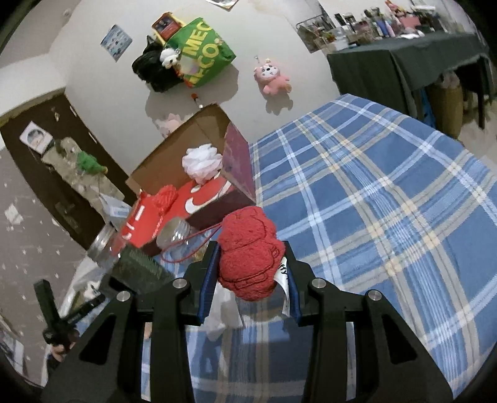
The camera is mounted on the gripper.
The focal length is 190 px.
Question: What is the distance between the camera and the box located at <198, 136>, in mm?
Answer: 463mm.

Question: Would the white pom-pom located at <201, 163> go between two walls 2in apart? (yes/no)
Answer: No.

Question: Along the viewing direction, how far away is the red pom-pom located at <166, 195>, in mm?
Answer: 460mm.

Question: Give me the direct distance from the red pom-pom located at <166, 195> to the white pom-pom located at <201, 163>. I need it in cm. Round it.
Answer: 13cm.

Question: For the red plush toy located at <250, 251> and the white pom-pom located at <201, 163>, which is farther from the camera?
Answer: The white pom-pom.

